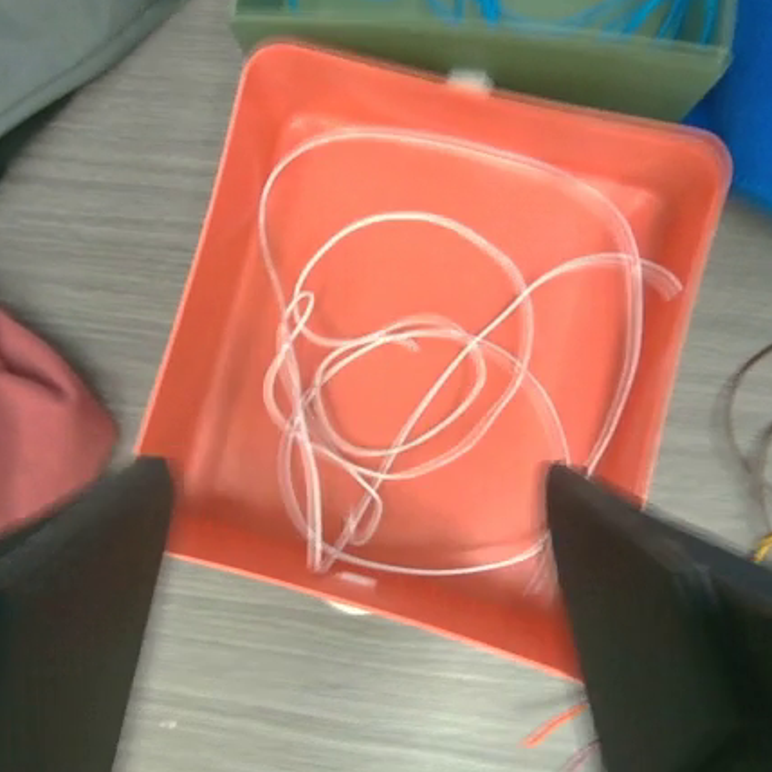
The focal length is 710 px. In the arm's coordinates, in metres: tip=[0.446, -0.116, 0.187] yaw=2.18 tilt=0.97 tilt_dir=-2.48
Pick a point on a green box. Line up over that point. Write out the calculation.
Green box: pixel (478, 44)
Spot straight below the gripper: (389, 466)
Error right in the picture ≈ 0.037 m
Error up in the picture ≈ 0.154 m
Picture right, in the arm's axes = (cos(yaw), sin(yaw)) = (cos(2.18), sin(2.18)) = (-0.572, 0.820)
Picture up, in the arm's axes = (-sin(yaw), cos(yaw)) = (-0.820, -0.572)
Move = error right * picture right + error up * picture up = 0.037 * (-0.572, 0.820) + 0.154 * (-0.820, -0.572) = (-0.147, -0.058) m
New position = tip + move = (0.446, -0.116) + (-0.147, -0.058) = (0.299, -0.174) m
Length of the move = sqrt((-0.147)^2 + (-0.058)^2) = 0.158 m
Lined up to begin with (within 0.02 m)? 0.158 >= 0.02, so no
